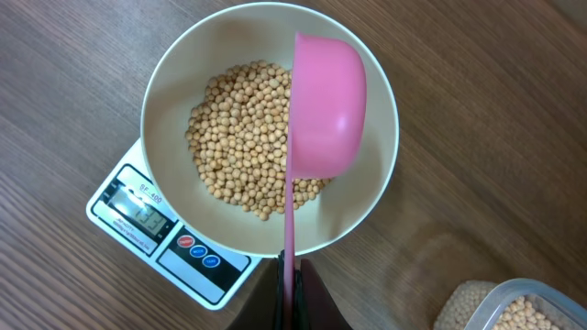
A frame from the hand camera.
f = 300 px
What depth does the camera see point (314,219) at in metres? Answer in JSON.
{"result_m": 0.227}
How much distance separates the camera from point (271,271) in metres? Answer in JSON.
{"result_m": 0.082}
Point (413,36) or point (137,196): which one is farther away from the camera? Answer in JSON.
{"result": "point (413,36)"}
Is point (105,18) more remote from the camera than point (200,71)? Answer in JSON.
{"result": true}
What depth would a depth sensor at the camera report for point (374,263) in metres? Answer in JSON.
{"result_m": 0.298}
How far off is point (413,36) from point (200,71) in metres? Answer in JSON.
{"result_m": 0.232}
